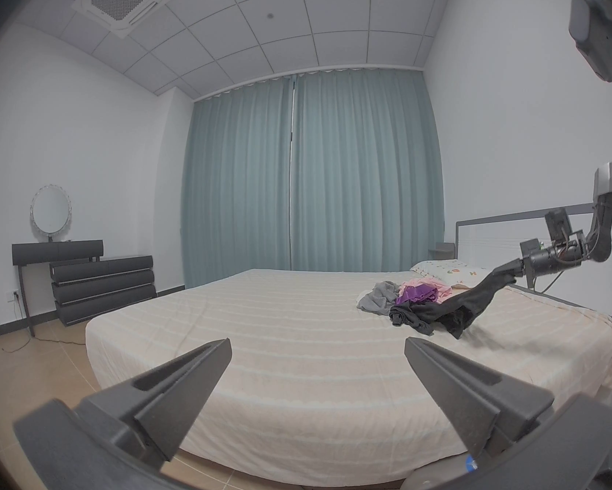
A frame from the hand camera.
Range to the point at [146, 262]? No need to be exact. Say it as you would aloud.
Six feet
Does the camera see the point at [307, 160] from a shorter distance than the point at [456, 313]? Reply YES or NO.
NO
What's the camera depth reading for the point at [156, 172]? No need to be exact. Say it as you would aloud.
Six feet
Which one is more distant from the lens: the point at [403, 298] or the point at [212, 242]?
The point at [212, 242]
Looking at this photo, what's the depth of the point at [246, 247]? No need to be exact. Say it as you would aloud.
Seven feet
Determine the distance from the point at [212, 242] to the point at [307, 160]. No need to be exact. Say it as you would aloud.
Five feet
